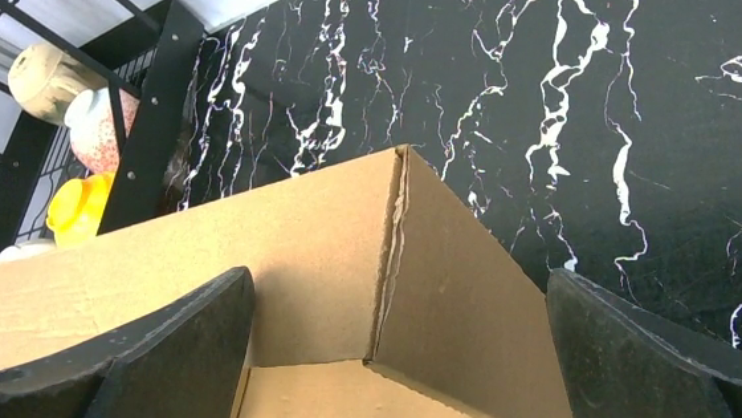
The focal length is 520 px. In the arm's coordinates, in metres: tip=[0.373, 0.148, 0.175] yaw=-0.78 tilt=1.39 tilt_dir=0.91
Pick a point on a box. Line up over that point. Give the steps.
Box: at (404, 401)
Spot straight below the gripper: (399, 281)
Offset right in the picture ≈ -0.103 m
Offset up in the picture ≈ -0.007 m
Picture right, in the arm's axes = (cos(yaw), sin(yaw)) = (cos(-0.78), sin(-0.78)) = (0.711, -0.703)
Picture up, in the arm's axes = (-sin(yaw), cos(yaw)) = (0.703, 0.711)
Move = offset right × picture right + offset up × picture up = -0.103 × (0.711, -0.703) + (-0.007) × (0.703, 0.711) = (-0.078, 0.067) m
Target = tip + move = (0.373, 0.148) + (-0.078, 0.067) = (0.295, 0.215) m
Length of the move = √((-0.078)² + 0.067²) = 0.103 m
Already lined up (within 0.02 m)? 0.103 ≥ 0.02, so no
